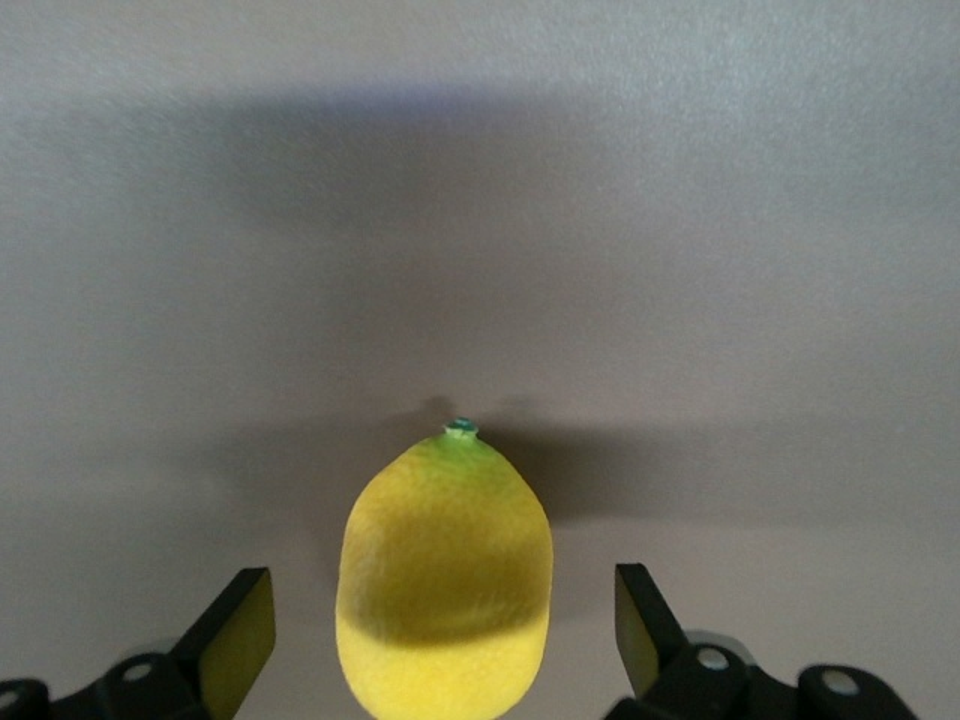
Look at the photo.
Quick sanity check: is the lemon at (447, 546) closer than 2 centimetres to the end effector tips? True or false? False.
